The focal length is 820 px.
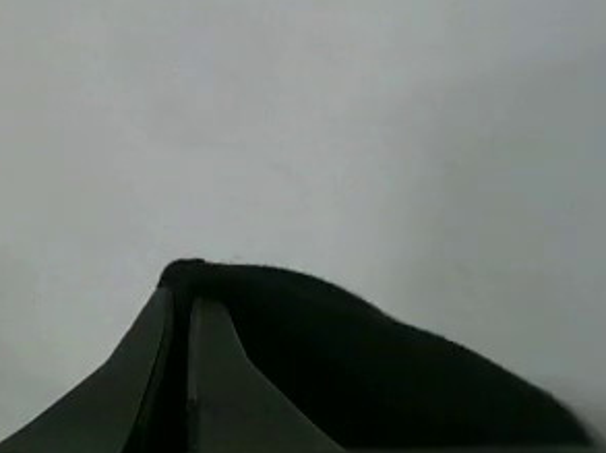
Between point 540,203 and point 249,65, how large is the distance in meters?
0.158

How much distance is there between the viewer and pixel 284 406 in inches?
3.64

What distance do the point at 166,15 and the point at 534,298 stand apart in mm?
251

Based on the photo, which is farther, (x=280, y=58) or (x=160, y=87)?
(x=160, y=87)

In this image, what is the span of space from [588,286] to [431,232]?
58mm

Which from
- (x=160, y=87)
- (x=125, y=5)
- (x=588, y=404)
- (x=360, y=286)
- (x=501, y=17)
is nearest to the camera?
(x=588, y=404)

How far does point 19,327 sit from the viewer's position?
0.476 m

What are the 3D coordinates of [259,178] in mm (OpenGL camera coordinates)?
(-19, 21, -350)

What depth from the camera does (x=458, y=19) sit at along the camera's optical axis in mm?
292

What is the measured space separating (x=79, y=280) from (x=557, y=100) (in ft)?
0.901

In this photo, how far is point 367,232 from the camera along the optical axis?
30.5 centimetres

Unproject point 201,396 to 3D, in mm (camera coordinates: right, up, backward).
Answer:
(-12, -20, -94)

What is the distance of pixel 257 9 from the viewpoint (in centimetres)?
36.9

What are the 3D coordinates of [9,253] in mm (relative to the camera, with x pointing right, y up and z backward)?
(-186, -17, -499)

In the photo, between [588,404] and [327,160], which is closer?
[588,404]

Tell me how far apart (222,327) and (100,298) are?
314 mm

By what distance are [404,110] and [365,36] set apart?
3.9 centimetres

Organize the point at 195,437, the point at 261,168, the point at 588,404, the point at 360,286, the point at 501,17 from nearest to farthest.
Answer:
the point at 195,437 < the point at 588,404 < the point at 501,17 < the point at 360,286 < the point at 261,168

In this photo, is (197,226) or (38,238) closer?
(197,226)

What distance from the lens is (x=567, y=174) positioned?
25.6cm

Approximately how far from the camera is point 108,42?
45.3 centimetres

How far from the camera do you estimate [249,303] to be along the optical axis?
150 mm

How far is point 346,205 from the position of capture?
0.314 m
